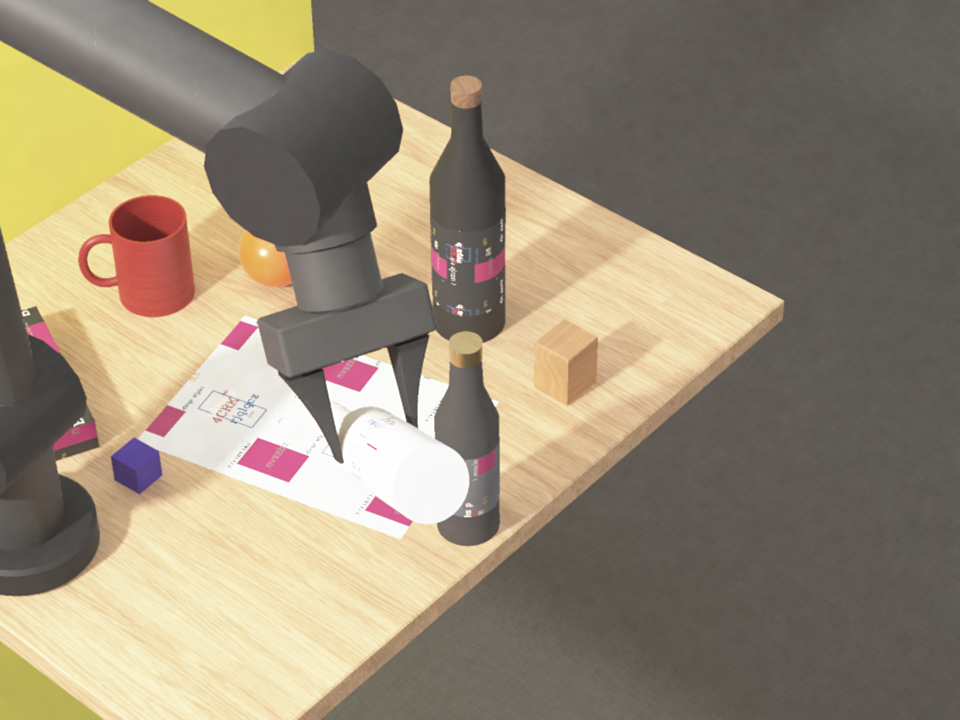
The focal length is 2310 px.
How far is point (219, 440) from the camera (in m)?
2.280
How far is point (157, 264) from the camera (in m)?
2.371
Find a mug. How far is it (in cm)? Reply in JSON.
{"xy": [147, 256], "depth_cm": 236.1}
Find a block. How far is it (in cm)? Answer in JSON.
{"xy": [136, 465], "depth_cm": 220.9}
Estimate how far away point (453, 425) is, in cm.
207.7
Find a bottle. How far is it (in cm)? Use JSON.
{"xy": [473, 440], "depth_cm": 208.0}
